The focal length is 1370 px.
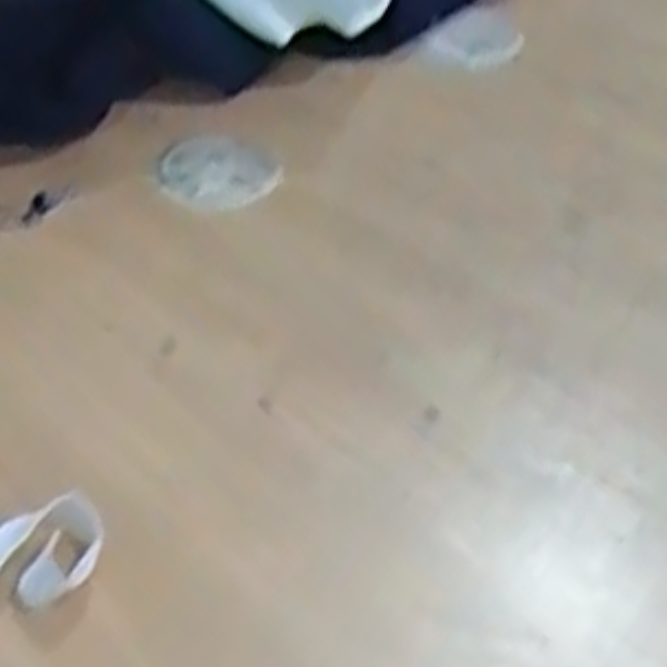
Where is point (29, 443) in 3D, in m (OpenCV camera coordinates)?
(-0.123, 0.045, 0.551)

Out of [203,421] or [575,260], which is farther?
[575,260]

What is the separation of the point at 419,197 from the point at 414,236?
0.116 feet

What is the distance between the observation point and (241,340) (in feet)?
1.99

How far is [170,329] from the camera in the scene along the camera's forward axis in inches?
24.12

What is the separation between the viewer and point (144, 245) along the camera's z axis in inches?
25.90

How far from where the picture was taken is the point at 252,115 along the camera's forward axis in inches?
29.10

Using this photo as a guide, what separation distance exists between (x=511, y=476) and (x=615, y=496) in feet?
0.13

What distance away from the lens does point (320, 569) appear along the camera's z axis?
1.698 feet

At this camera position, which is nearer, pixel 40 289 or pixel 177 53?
pixel 40 289

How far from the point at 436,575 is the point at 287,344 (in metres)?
0.14

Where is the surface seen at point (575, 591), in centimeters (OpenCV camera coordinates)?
(8.6, 9.2, 51.0)

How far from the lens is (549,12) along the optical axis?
2.787 feet

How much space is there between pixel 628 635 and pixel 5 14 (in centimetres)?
41.3

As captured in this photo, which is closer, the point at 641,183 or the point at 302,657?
the point at 302,657

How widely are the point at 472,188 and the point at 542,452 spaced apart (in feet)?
0.60

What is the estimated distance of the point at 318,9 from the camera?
731mm

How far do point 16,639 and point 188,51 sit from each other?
14.19 inches

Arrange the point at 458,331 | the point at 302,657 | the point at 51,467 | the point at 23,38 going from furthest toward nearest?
the point at 23,38 > the point at 458,331 > the point at 51,467 > the point at 302,657

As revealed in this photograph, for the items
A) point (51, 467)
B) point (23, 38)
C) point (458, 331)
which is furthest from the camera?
point (23, 38)

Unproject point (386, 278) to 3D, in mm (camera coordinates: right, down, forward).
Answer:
(24, -26, 639)

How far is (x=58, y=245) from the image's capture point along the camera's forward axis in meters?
0.66

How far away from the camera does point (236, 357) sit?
59.8cm
